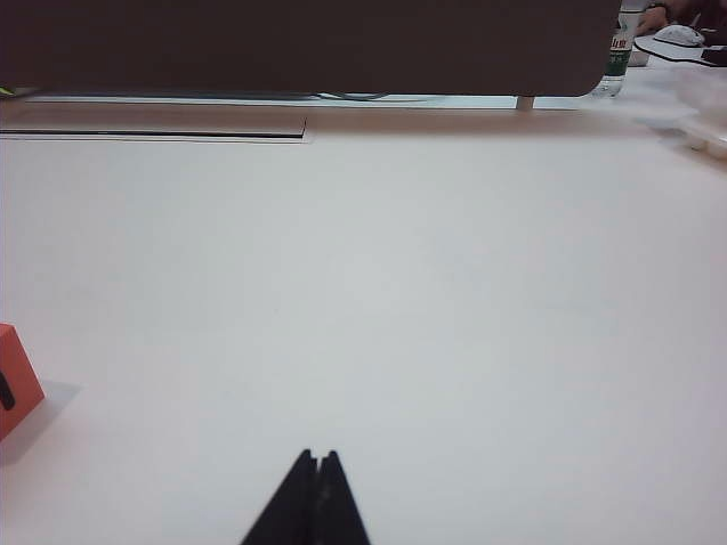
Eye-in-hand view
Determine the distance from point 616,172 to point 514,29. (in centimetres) 25.8 cm
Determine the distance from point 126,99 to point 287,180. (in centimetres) 36.8 cm
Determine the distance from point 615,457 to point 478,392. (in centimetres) 7.4 cm
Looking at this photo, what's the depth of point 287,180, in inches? 21.0 in
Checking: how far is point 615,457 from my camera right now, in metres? 0.262 m
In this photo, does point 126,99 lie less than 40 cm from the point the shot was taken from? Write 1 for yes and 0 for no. 0
